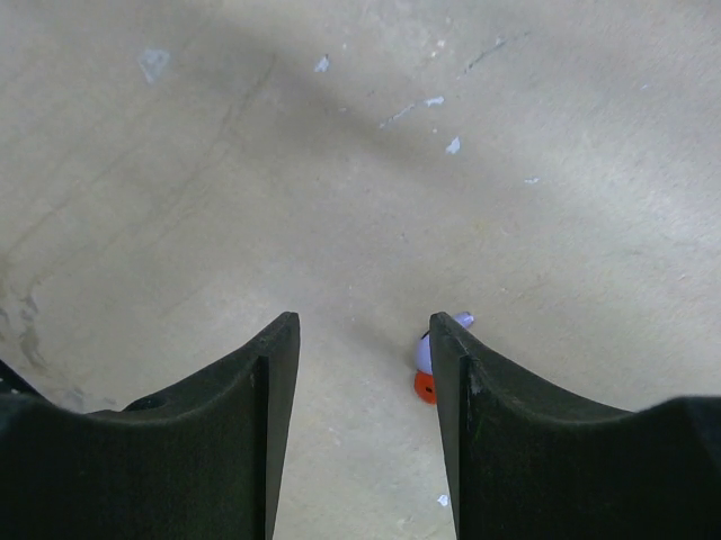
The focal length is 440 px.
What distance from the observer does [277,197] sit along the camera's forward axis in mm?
210

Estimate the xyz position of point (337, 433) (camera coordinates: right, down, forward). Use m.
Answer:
(-0.015, 0.076, 0.213)

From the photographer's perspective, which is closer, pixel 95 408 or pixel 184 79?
pixel 184 79

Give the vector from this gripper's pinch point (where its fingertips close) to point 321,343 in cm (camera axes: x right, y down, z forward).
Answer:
(-2.1, 1.7, 6.2)

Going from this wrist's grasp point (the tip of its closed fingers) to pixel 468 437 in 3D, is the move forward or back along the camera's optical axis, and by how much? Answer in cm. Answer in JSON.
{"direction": "back", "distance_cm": 5.7}

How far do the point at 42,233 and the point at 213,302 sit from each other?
0.102 meters

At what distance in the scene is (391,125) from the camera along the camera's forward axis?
200 mm

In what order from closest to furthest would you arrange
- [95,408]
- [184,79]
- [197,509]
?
[197,509], [184,79], [95,408]

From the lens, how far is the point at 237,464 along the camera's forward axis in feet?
0.254

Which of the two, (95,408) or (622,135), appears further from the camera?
(95,408)

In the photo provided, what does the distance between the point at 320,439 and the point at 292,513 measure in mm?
43

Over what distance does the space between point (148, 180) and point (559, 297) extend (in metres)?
0.204

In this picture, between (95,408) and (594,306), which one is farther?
(95,408)

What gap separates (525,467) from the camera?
6.0 cm

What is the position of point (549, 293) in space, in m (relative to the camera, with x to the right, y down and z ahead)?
(0.080, 0.008, 0.195)

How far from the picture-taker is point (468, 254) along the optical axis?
0.651ft

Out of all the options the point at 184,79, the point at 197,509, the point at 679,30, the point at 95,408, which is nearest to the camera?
the point at 197,509

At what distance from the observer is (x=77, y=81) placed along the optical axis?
0.724ft

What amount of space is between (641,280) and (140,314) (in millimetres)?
237

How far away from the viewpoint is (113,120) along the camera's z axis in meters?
0.219

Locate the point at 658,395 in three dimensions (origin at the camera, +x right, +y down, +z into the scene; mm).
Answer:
(127, 52, 191)

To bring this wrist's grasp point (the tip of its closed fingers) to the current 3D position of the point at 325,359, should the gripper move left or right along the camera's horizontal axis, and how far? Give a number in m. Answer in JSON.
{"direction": "left", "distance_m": 0.019}

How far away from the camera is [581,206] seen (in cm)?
19.0

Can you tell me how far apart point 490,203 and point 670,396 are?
0.115 metres

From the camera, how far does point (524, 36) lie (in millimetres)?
189

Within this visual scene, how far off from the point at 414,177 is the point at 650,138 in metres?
0.100

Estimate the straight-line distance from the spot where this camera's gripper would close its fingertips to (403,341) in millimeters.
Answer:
60
